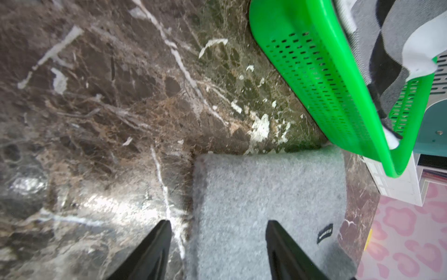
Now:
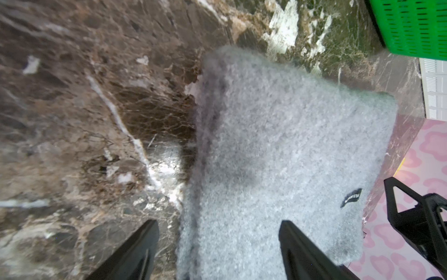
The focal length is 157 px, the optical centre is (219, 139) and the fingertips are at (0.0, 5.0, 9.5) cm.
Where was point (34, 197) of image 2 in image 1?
[95, 218]
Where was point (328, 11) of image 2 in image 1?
[287, 120]
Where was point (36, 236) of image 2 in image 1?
[83, 249]
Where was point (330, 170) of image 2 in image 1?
[295, 216]
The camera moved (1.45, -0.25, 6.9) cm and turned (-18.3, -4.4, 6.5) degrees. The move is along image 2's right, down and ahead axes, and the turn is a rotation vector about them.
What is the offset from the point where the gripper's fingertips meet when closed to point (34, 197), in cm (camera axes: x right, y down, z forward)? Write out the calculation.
In image 1: (95, 218)
Lens distortion: small
Without the rotation = (95, 218) rotated by (18.3, 4.4, -6.5) degrees = (130, 170)
Shift in x = 130 - 34 = 96 px
Pixels from centre = 130 - 219 = -89 px
Depth = (focal length × move right - pixels from centre × move ahead) / shift = (157 × 1.45 - (-89) × 6.9) / 96 = (227.65 - (-614.1)) / 96 = 841.75 / 96 = 8.8 cm
Right of the camera ≈ -10.4 cm
Down from the camera ≈ 3.1 cm
Offset = (right, down, depth) - fingertips = (-10.4, 3.1, 8.8) - (0.0, 5.0, 9.5) = (-10.4, -1.9, -0.7) cm
Between the fingers? no
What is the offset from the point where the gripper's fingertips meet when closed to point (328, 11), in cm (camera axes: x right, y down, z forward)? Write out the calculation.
In image 1: (287, 120)
Lens distortion: small, but non-square pixels can throw off triangulation
Estimated depth ≈ 15.0 cm
Right of the camera ≈ 10.5 cm
Down from the camera ≈ -11.5 cm
Offset = (right, down, depth) - fingertips = (10.5, -11.5, 15.0) - (0.0, 5.0, 9.5) = (10.5, -16.5, 5.5) cm
Between the fingers? no
